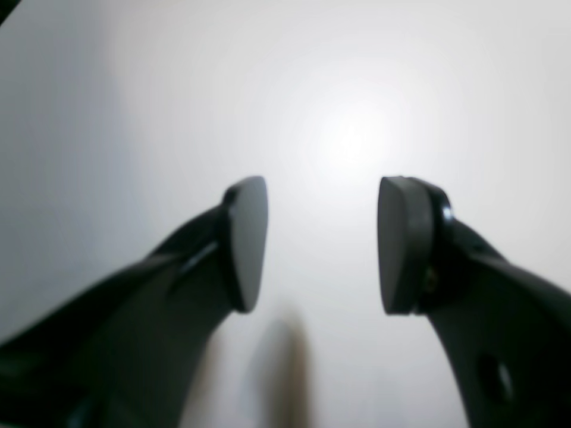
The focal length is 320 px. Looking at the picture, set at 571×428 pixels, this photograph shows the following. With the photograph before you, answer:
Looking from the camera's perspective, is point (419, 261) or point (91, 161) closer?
point (419, 261)

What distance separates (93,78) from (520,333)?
0.291m

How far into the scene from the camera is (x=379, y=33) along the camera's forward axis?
0.250 meters

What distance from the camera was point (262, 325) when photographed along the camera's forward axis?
0.204 metres

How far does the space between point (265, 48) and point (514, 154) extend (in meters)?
0.205

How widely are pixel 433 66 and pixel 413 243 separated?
8.78 inches

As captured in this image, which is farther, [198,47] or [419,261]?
[198,47]

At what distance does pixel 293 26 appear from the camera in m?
0.255

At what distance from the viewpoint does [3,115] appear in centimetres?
24.5

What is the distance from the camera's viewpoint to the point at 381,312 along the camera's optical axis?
20.2 cm

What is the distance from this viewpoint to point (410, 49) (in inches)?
9.68

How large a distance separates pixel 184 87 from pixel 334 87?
10.9 cm

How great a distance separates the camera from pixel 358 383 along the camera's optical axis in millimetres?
194

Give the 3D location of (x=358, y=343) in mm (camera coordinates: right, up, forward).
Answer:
(46, -82, 199)

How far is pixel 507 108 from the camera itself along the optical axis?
23.1 cm

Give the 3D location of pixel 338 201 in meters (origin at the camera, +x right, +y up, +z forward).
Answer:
(0.037, 0.008, 0.220)

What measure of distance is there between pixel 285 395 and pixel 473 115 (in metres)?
0.237

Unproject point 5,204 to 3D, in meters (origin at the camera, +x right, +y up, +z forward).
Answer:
(-0.179, 0.006, 0.231)

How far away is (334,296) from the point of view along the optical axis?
0.206 metres

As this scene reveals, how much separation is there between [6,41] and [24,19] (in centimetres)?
2.1

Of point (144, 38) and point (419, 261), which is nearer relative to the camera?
point (419, 261)
